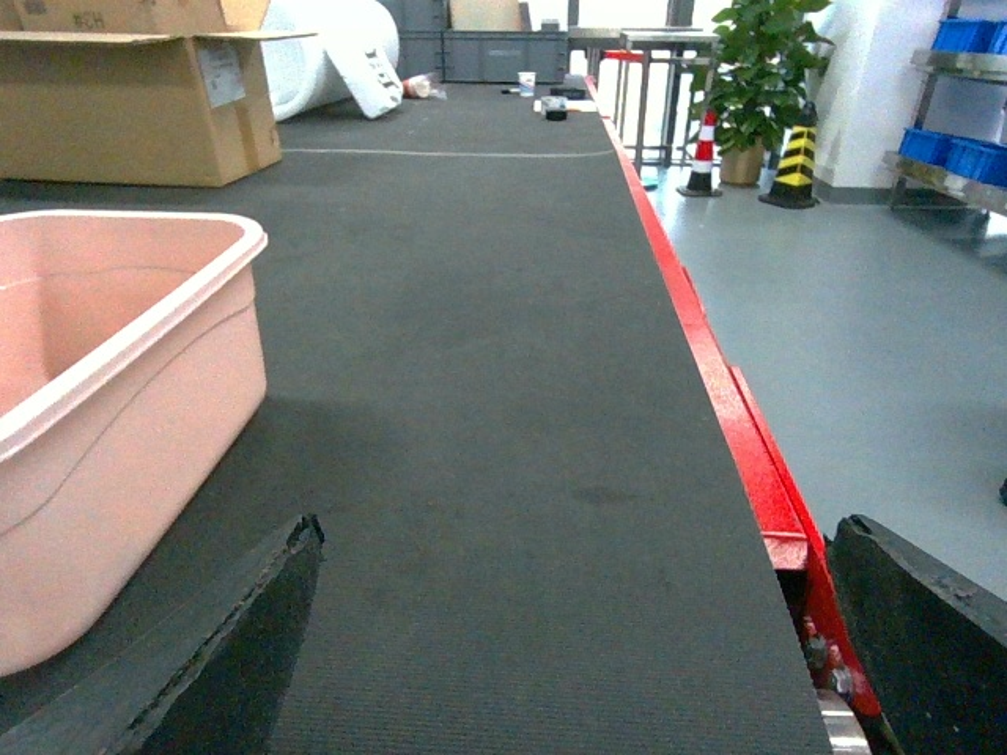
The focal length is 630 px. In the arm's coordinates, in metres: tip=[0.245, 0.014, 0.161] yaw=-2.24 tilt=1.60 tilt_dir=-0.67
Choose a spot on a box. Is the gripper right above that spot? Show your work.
Box: at (143, 362)
Going straight down, the gripper lands: below the picture
Error right in the picture ≈ -0.204 m
Error up in the picture ≈ 0.215 m
Picture right, in the arm's axes = (cos(yaw), sin(yaw)) = (cos(-2.24), sin(-2.24)) = (-0.620, -0.784)
Picture up, in the arm's axes = (-sin(yaw), cos(yaw)) = (0.784, -0.620)
Move = error right · picture right + error up · picture up = -0.204 · (-0.620, -0.784) + 0.215 · (0.784, -0.620) = (0.295, 0.027) m
Target = tip + move = (0.245, 0.014) + (0.295, 0.027) = (0.540, 0.041) m
Length of the move = √(0.295² + 0.027²) = 0.296 m
Lined up (within 0.02 m)? 0.296 ≥ 0.02, so no
